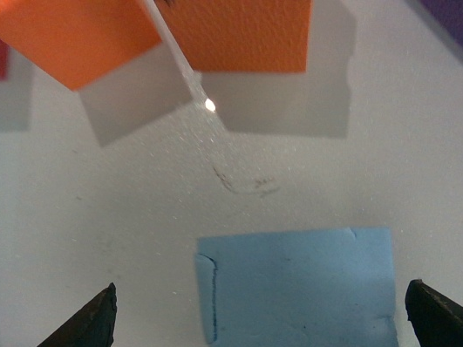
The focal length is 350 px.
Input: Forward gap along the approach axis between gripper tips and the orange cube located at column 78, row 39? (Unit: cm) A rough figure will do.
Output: Still 11 centimetres.
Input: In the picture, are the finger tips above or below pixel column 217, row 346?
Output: The finger tips appear above pixel column 217, row 346 in the picture.
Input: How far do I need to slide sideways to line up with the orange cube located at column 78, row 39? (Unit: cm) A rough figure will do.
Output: Just about 8 centimetres to the left.
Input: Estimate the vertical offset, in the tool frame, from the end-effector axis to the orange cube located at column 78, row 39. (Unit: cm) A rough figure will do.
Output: Shift 6 centimetres up.
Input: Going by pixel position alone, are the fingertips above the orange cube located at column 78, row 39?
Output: No.
